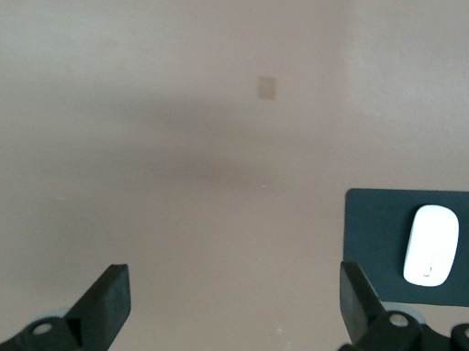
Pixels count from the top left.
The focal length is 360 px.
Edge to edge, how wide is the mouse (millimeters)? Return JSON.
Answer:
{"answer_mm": 61}
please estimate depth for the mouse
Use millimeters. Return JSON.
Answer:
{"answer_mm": 460}
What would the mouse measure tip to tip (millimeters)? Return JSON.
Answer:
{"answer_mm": 113}
